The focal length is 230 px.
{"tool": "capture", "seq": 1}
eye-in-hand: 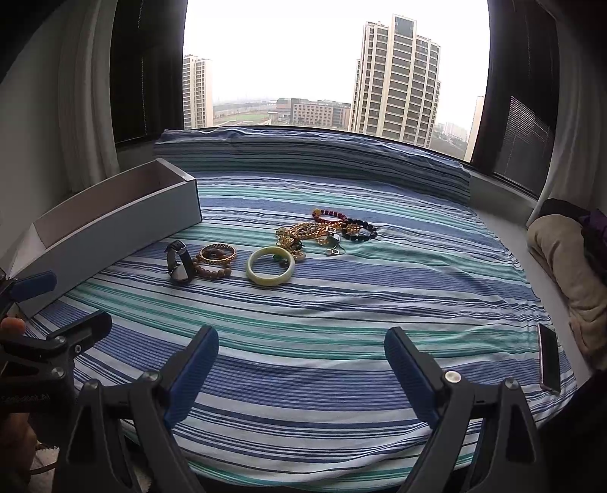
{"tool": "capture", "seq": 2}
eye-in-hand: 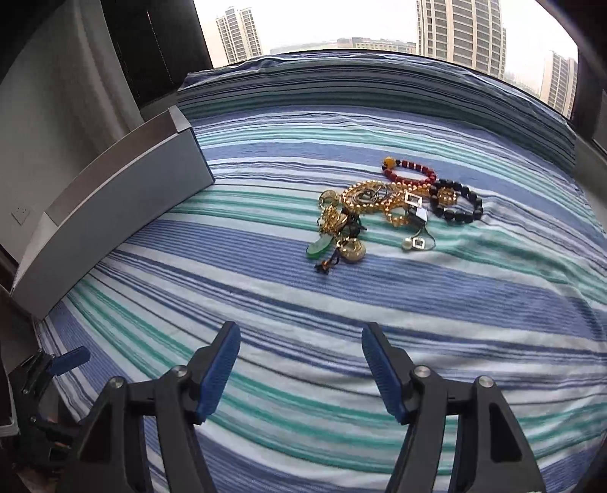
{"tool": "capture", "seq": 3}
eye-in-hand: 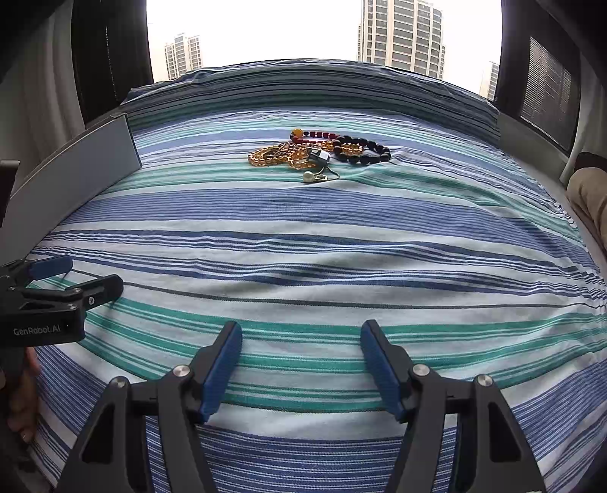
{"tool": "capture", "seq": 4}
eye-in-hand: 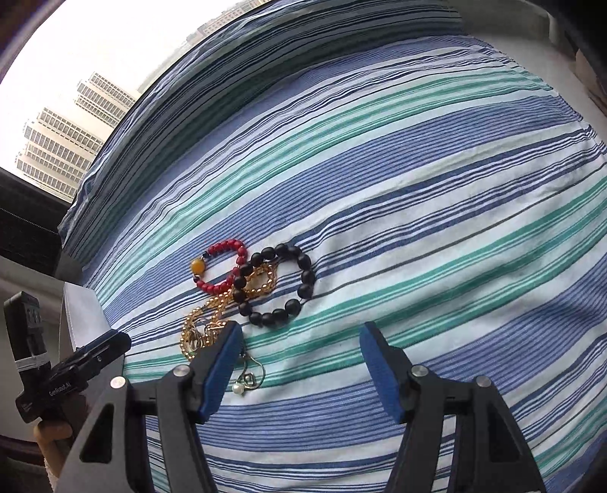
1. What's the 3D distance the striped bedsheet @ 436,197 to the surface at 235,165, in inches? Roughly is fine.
The segment joining the striped bedsheet @ 436,197 and the surface at 235,165 has a length of 9 in.
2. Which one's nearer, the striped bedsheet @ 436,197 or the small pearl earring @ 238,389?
Weighing the striped bedsheet @ 436,197 against the small pearl earring @ 238,389 for camera distance, the nearer is the striped bedsheet.
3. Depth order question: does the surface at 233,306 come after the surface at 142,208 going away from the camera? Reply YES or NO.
NO
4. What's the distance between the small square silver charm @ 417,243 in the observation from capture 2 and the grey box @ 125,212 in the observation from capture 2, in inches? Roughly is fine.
The small square silver charm @ 417,243 in the observation from capture 2 and the grey box @ 125,212 in the observation from capture 2 sit about 15 in from each other.
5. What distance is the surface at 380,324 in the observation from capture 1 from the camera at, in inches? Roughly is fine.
From where the picture was taken, the surface at 380,324 in the observation from capture 1 is about 11 in away.
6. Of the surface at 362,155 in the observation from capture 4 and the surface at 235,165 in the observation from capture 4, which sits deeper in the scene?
From the camera's viewpoint, the farther of the surface at 362,155 in the observation from capture 4 and the surface at 235,165 in the observation from capture 4 is the surface at 235,165 in the observation from capture 4.
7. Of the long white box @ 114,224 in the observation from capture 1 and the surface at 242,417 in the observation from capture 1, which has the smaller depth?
Depth-wise, of the long white box @ 114,224 in the observation from capture 1 and the surface at 242,417 in the observation from capture 1, the nearer is the surface at 242,417 in the observation from capture 1.
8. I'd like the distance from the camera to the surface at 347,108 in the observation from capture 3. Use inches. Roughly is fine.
The distance from the camera to the surface at 347,108 in the observation from capture 3 is 18 in.
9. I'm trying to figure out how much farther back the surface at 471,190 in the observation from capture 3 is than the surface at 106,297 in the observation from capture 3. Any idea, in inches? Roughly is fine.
Seen from the camera, the surface at 471,190 in the observation from capture 3 lies further off than the surface at 106,297 in the observation from capture 3 by about 4 in.
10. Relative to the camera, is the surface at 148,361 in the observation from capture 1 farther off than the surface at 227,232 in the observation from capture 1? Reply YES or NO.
NO
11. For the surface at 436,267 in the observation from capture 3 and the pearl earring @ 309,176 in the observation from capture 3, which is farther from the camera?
From the camera's viewpoint, the farther of the surface at 436,267 in the observation from capture 3 and the pearl earring @ 309,176 in the observation from capture 3 is the pearl earring @ 309,176 in the observation from capture 3.
